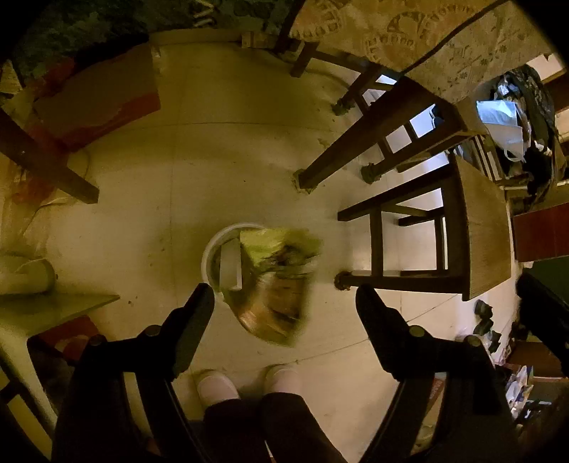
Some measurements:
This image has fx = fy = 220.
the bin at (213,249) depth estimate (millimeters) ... 434
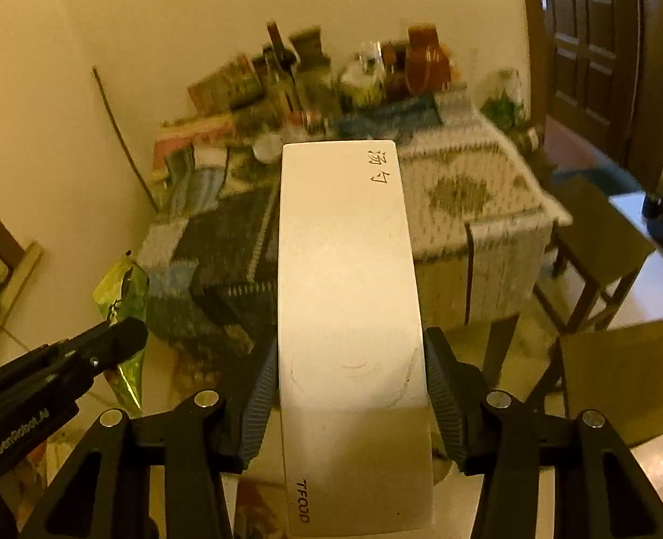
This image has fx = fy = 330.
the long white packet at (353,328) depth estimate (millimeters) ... 112
